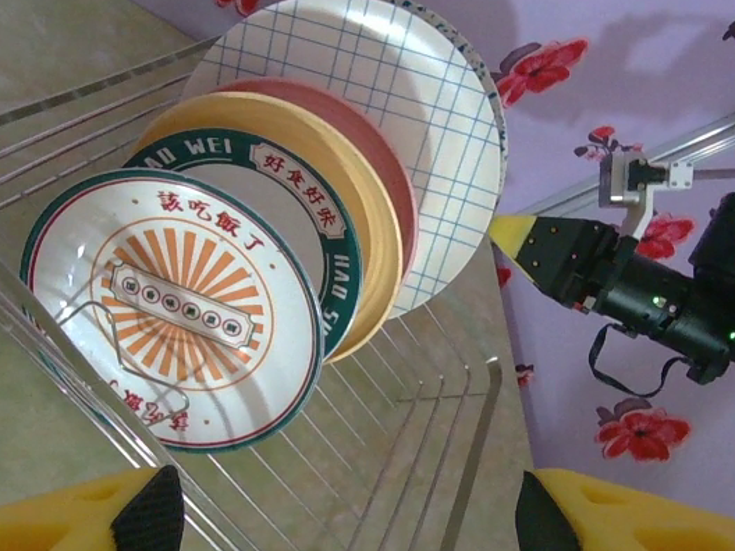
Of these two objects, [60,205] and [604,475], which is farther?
[604,475]

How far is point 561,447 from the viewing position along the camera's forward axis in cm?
81.0

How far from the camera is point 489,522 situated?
645 millimetres

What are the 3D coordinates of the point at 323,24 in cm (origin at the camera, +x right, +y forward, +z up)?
(-3.1, 39.0, 17.8)

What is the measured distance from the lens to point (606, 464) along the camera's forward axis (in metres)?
0.764

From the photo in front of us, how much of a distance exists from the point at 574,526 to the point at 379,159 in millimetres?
289

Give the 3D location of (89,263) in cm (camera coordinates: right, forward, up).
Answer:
(-16.0, 30.8, 0.7)

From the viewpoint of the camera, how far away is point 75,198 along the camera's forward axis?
0.283 meters

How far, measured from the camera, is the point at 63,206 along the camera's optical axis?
0.286 m

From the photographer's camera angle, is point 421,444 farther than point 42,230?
Yes

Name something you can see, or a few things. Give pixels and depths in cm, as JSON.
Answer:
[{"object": "sunburst plate", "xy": [170, 312], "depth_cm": 31.6}]

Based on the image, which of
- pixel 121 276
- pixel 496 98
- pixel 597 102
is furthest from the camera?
pixel 597 102

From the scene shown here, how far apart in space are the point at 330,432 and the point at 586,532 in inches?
17.90

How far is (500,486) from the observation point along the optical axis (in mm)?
689

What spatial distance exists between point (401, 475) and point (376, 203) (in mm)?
337

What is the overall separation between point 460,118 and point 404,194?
95mm

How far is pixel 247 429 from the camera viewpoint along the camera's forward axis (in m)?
0.332

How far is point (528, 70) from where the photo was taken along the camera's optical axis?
64.6 cm
